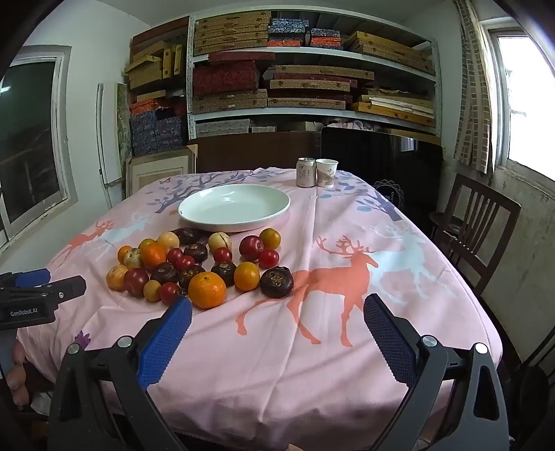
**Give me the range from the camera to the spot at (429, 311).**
8.2 inches, roughly.

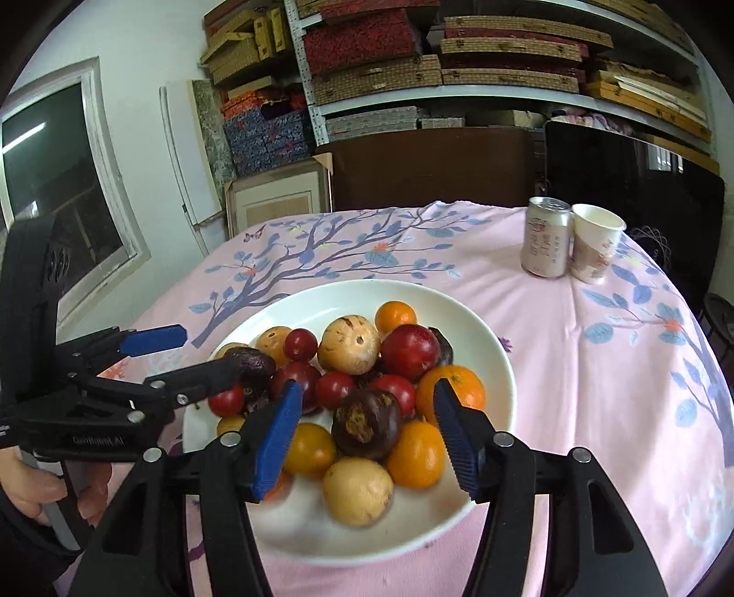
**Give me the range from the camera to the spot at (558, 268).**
11.4 inches, roughly.

